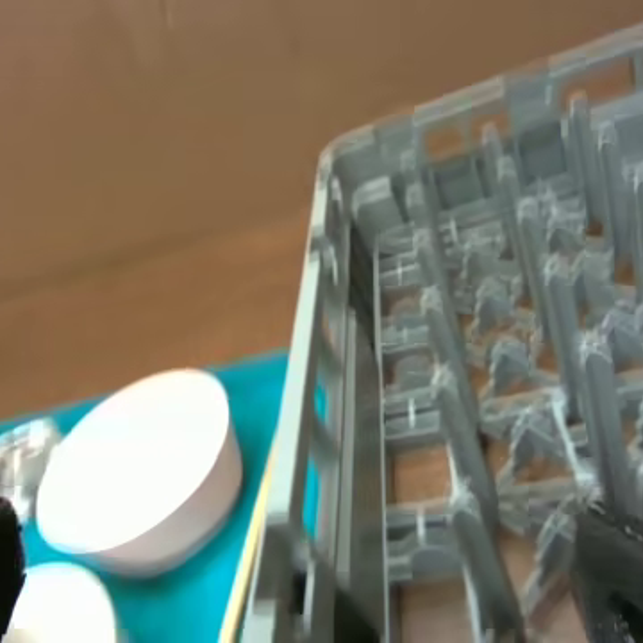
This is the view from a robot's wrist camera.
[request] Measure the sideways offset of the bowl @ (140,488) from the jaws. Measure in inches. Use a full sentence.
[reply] To line the gripper up with the bowl @ (140,488), it needs to move 3.2 inches left.
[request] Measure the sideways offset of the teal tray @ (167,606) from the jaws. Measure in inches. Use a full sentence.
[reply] To line the gripper up with the teal tray @ (167,606), it needs to move 2.6 inches left.
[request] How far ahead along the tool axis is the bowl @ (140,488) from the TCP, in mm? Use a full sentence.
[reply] Only counting the approach direction, the bowl @ (140,488) is forward of the fingertip plane by 166 millimeters.
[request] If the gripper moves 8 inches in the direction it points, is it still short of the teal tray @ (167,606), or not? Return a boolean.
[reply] False
